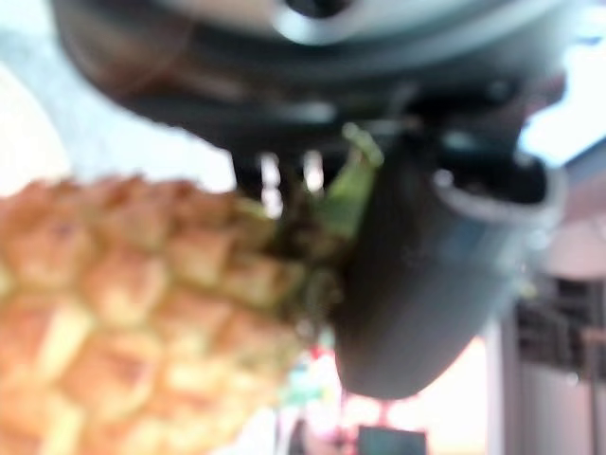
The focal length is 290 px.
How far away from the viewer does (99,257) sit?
7.1 cm

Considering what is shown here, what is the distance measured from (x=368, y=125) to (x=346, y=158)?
3.4 centimetres

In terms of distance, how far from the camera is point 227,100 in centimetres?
6.5

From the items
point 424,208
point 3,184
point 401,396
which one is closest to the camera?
point 424,208

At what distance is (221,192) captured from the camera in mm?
87

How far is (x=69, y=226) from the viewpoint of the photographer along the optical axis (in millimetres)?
74

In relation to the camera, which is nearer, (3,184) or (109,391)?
(109,391)

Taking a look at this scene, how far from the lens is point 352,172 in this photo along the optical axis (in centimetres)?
10.4

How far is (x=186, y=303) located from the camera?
0.072 metres

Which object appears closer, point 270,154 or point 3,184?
point 270,154

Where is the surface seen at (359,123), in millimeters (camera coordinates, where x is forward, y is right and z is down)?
(72, 11, -29)

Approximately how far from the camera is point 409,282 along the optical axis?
72 mm

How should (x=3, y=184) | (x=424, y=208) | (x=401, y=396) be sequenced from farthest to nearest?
(x=3, y=184)
(x=401, y=396)
(x=424, y=208)

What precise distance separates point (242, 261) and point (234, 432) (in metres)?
0.044

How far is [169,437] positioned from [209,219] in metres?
0.059

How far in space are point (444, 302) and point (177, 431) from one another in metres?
0.077

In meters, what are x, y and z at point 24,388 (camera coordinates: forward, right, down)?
(0.066, -0.069, 0.035)

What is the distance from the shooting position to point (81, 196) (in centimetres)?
8.2

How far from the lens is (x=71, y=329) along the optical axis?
67 mm

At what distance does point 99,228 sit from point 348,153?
0.242ft

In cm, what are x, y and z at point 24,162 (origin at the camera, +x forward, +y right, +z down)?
(22.8, -23.5, -6.1)

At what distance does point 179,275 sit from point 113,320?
0.018 metres
